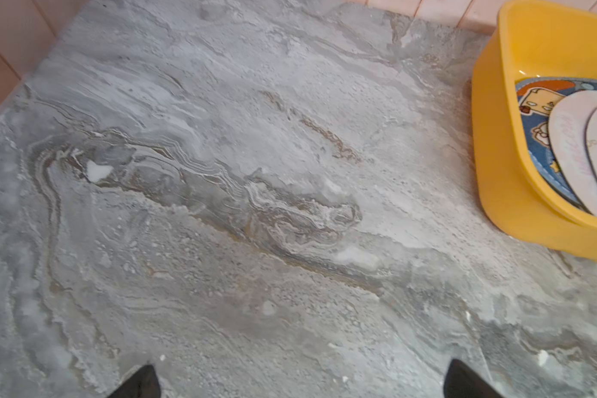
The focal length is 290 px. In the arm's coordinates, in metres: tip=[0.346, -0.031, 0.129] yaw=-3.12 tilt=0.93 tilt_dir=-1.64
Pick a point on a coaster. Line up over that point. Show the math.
Coaster: at (571, 114)
Going straight down, the gripper lands at: (281, 366)
Gap right in the picture ~ 0.281 m
Gap up in the picture ~ 0.211 m
Picture right, in the arm's axes = (cos(yaw), sin(yaw)) = (cos(-3.12), sin(-3.12)) = (-1.000, -0.022)
Picture up, in the arm's axes = (-sin(yaw), cos(yaw)) = (0.022, -1.000)
Move = gap right * picture right + gap up * picture up = 0.281 * (-1.000, -0.022) + 0.211 * (0.022, -1.000) = (-0.276, -0.217) m
New position = tip + move = (0.346, -0.031) + (-0.276, -0.217) = (0.070, -0.248) m
Length of the move = sqrt((-0.276)**2 + (-0.217)**2) = 0.351 m
Already lined up (within 0.02 m)? 0.351 >= 0.02, so no
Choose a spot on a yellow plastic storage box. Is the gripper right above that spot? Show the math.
Yellow plastic storage box: at (551, 39)
Going straight down, the gripper lands at: (281, 366)
Gap right in the picture ~ 0.289 m
Gap up in the picture ~ 0.306 m
Picture right, in the arm's axes = (cos(yaw), sin(yaw)) = (cos(-3.12), sin(-3.12)) = (-1.000, -0.022)
Picture up, in the arm's axes = (-sin(yaw), cos(yaw)) = (0.022, -1.000)
Move = gap right * picture right + gap up * picture up = 0.289 * (-1.000, -0.022) + 0.306 * (0.022, -1.000) = (-0.282, -0.312) m
New position = tip + move = (0.346, -0.031) + (-0.282, -0.312) = (0.064, -0.343) m
Length of the move = sqrt((-0.282)**2 + (-0.312)**2) = 0.421 m
Lined up (within 0.02 m)? 0.421 >= 0.02, so no
